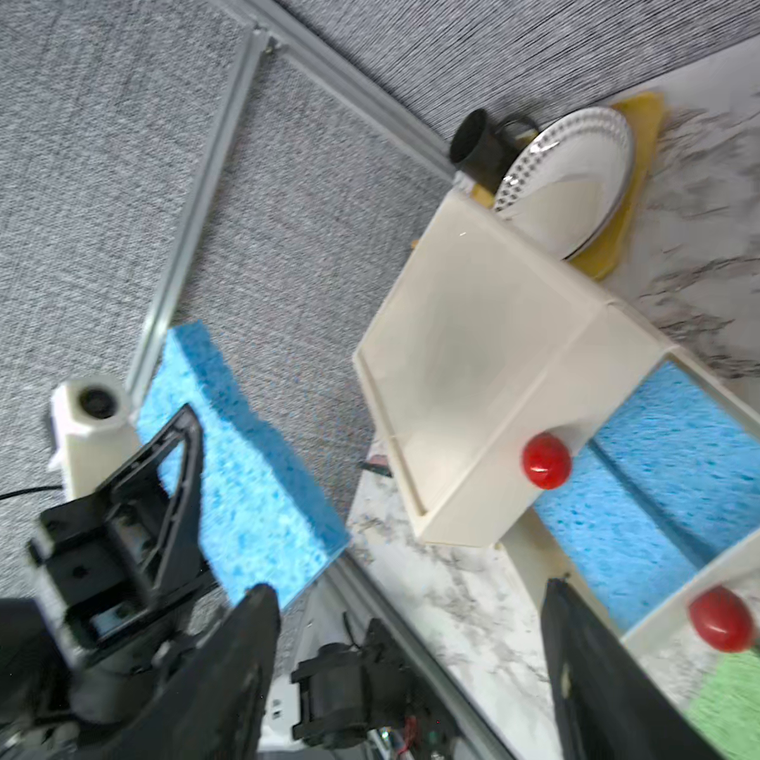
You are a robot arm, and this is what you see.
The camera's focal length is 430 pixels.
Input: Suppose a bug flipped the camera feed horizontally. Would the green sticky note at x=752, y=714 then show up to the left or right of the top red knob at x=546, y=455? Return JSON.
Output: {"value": "left"}
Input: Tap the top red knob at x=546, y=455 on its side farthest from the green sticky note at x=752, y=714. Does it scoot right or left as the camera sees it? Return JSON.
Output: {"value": "right"}
